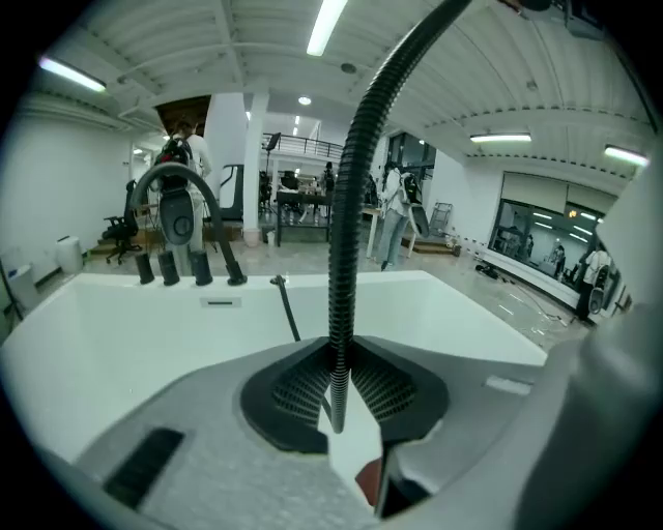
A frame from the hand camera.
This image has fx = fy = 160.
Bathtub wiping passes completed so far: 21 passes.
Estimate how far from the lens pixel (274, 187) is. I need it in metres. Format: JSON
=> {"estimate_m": 6.82}
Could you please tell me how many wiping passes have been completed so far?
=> So far, 21 passes have been completed.
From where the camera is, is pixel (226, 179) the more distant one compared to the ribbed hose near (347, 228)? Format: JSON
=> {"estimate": true}
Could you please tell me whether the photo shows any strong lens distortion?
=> Yes, it has a strong fisheye distortion with dark, rounded corners.
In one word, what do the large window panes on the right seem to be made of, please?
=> Glass
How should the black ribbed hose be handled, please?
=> Gently, without kinking it.
